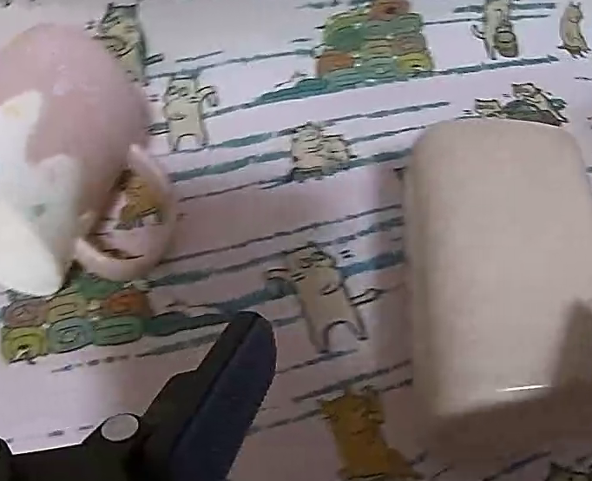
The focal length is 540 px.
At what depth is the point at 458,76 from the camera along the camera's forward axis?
308mm

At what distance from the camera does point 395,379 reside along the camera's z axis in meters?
0.19

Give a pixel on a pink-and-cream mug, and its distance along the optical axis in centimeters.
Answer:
[29, 161], 17.6 centimeters

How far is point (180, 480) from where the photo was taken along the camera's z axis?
7.8cm

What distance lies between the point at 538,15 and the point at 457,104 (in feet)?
0.36

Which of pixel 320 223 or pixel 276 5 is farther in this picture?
pixel 276 5

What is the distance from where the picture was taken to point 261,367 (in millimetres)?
114

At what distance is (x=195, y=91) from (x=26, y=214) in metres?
0.15

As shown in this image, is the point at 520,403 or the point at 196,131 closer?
the point at 520,403

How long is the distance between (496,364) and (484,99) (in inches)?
8.33

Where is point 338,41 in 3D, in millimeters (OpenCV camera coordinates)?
(22, -118, 302)

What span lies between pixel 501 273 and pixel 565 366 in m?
0.03

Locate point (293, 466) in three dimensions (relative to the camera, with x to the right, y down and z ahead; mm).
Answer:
(-5, 78, 175)

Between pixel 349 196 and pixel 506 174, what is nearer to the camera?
pixel 506 174

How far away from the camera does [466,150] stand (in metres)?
0.17

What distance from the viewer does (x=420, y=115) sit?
0.29 m

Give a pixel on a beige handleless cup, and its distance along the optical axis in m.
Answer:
[511,265], 0.143 m

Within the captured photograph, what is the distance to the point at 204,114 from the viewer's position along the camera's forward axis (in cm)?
29.2

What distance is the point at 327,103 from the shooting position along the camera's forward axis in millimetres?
295
